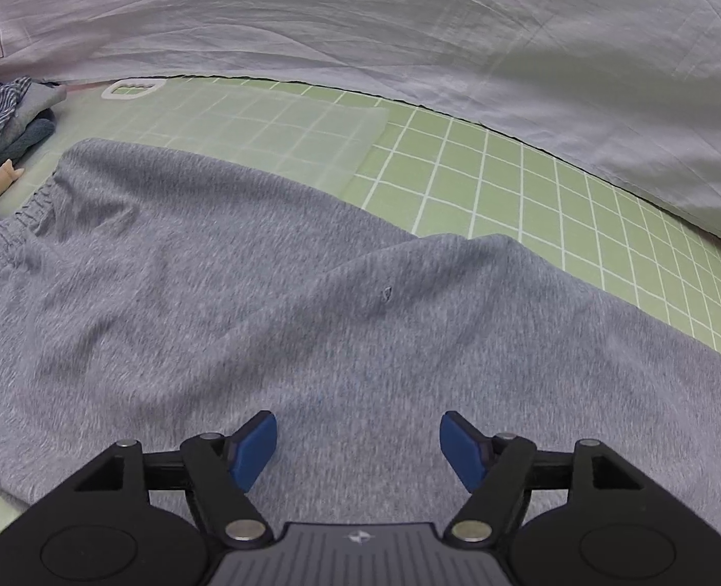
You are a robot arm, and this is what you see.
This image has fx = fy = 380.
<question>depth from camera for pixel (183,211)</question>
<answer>Its depth is about 23 centimeters.</answer>
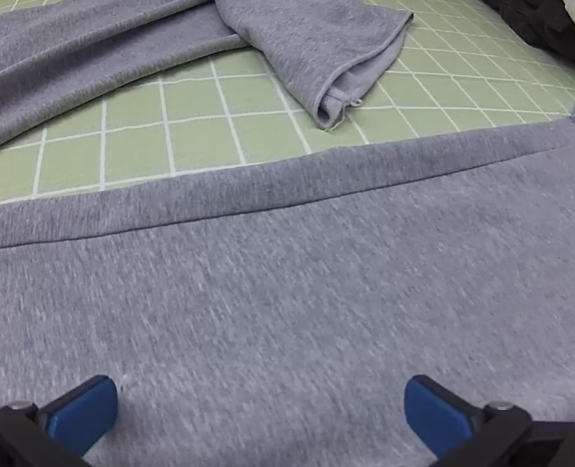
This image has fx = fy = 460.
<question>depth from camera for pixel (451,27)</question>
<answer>Its depth is about 43 centimeters.</answer>
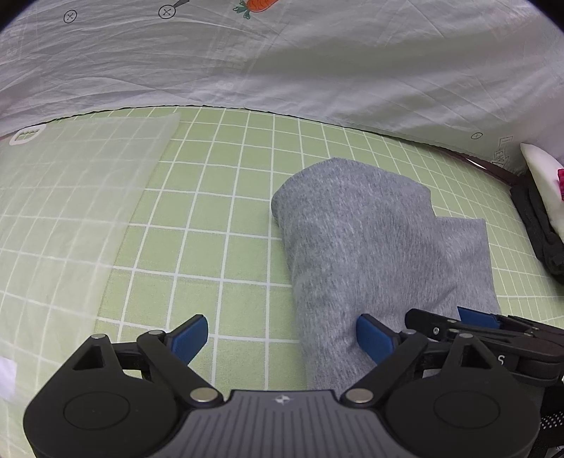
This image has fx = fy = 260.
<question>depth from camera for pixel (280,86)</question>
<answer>Its depth is about 36 centimeters.</answer>
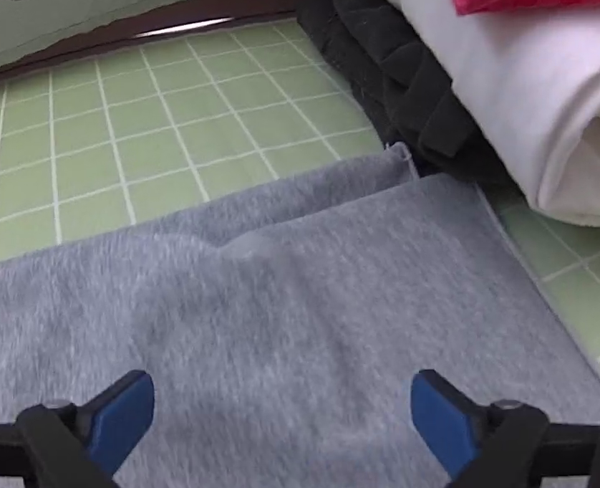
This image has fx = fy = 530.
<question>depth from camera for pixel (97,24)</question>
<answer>Its depth is about 37 centimeters.</answer>
